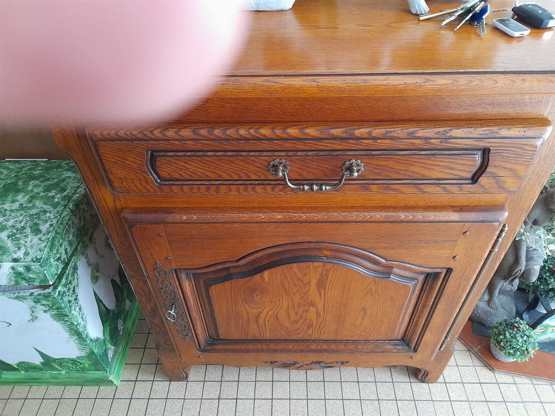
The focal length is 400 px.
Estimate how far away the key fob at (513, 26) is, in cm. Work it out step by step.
Edges: (495, 18), (525, 36)
Physical span ≈ 5.4 cm
Span in pixels = √((525 - 495)² + (36 - 18)²) = 35 px
Distance = focal length · physical span / span in pixels = 400 · 5.4 / 35 = 61.7 cm
